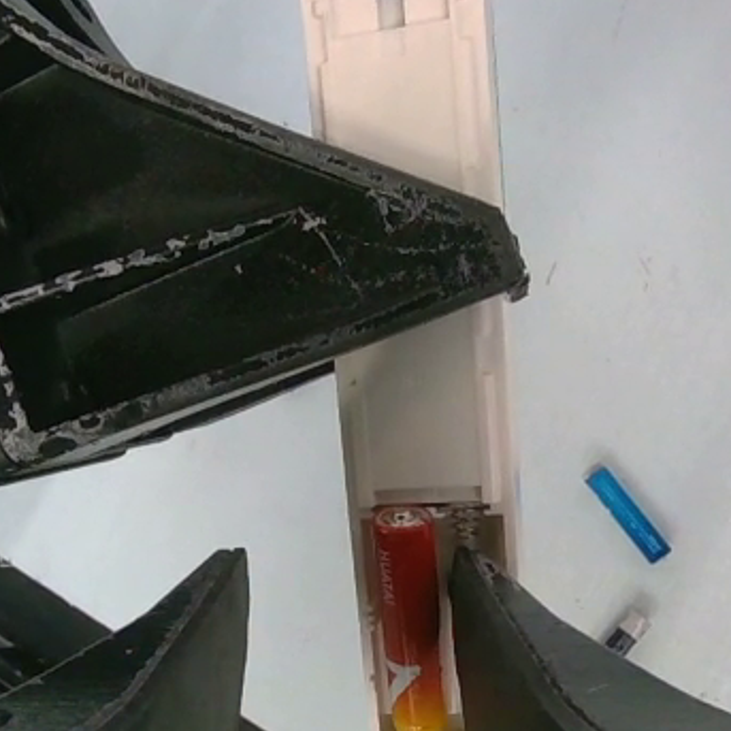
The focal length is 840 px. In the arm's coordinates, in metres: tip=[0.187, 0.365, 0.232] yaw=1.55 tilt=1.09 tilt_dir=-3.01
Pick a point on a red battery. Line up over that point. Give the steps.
Red battery: pixel (403, 529)
Where the gripper would land: (347, 570)
Error right in the image ~ 0.012 m
Error up in the image ~ 0.006 m
Image right, in the arm's axes = (cos(yaw), sin(yaw)) = (cos(1.55), sin(1.55)) = (0.021, 1.000)
Image up, in the arm's axes = (-sin(yaw), cos(yaw)) = (-1.000, 0.021)
Move = error right * image right + error up * image up = 0.012 * (0.021, 1.000) + 0.006 * (-1.000, 0.021) = (-0.006, 0.012) m
Target = tip + move = (0.187, 0.365) + (-0.006, 0.012) = (0.181, 0.377) m
Distance to move = sqrt((-0.006)**2 + 0.012**2) = 0.013 m
Lined up before moving (within 0.02 m)? 0.013 < 0.02, so yes
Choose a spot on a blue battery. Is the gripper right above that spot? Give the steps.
Blue battery: pixel (604, 482)
Where the gripper would land: (347, 570)
Error right in the image ~ 0.045 m
Error up in the image ~ 0.047 m
Image right, in the arm's axes = (cos(yaw), sin(yaw)) = (cos(1.55), sin(1.55)) = (0.021, 1.000)
Image up, in the arm's axes = (-sin(yaw), cos(yaw)) = (-1.000, 0.021)
Move = error right * image right + error up * image up = 0.045 * (0.021, 1.000) + 0.047 * (-1.000, 0.021) = (-0.046, 0.046) m
Target = tip + move = (0.187, 0.365) + (-0.046, 0.046) = (0.141, 0.411) m
Distance to move = sqrt((-0.046)**2 + 0.046**2) = 0.065 m
Lined up (within 0.02 m)? 0.065 >= 0.02, so no
